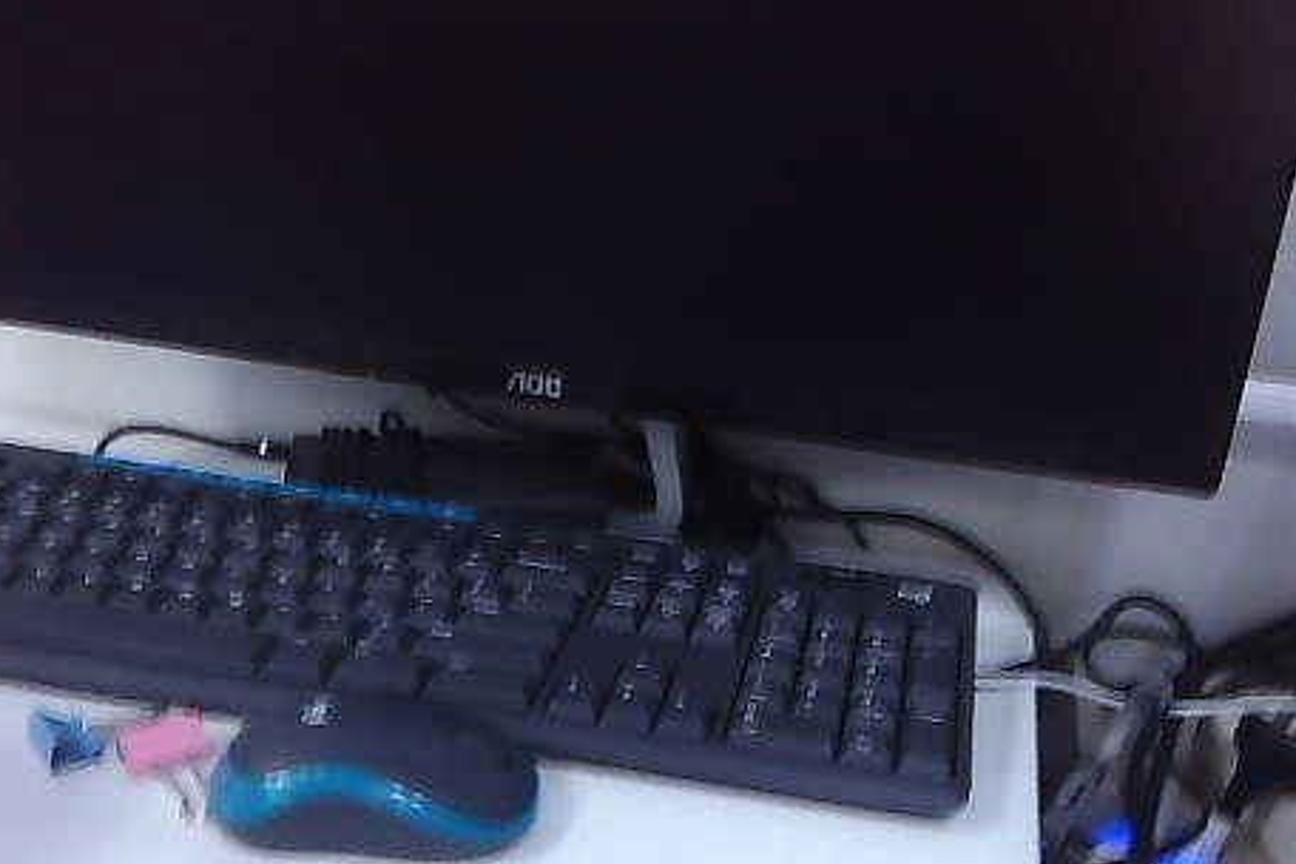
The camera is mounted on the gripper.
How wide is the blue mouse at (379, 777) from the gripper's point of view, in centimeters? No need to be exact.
Maybe 5 cm.
